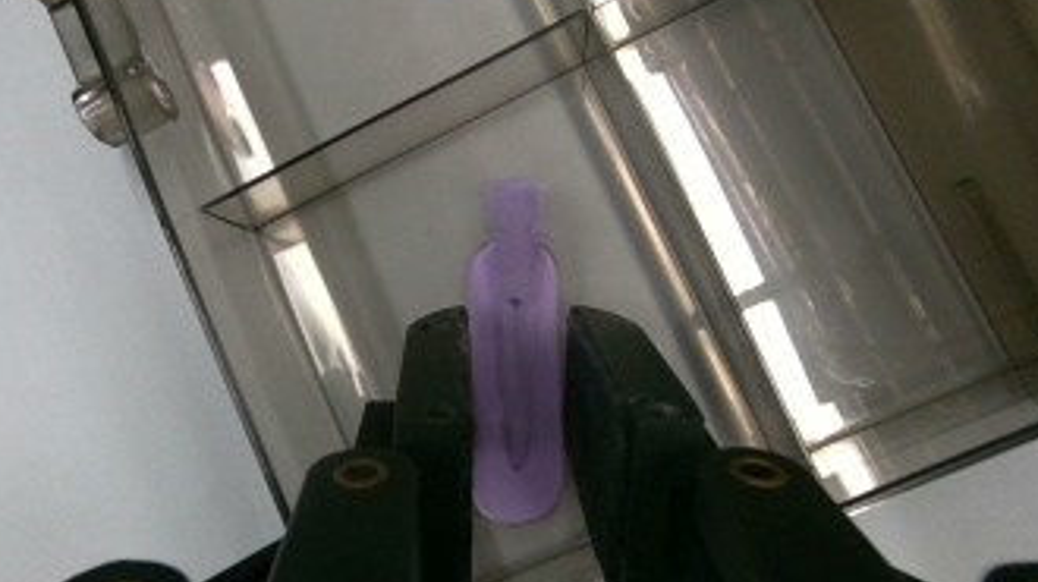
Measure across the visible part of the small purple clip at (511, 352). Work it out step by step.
Real size ≈ 1.2 cm
Edge pixels: (474, 353), (562, 351)
Apparent size = √((562 - 474)² + (353 - 351)²) = 88 px
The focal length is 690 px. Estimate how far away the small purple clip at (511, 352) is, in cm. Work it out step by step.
Depth = focal length · real size / apparent size = 690 · 1.2 / 88 = 9.4 cm
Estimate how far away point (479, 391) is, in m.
0.092
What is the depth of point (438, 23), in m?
0.115
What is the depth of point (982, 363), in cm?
10.3
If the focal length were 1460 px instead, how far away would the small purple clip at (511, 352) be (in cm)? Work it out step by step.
Depth = focal length · real size / apparent size = 1460 · 1.2 / 88 = 19.9 cm
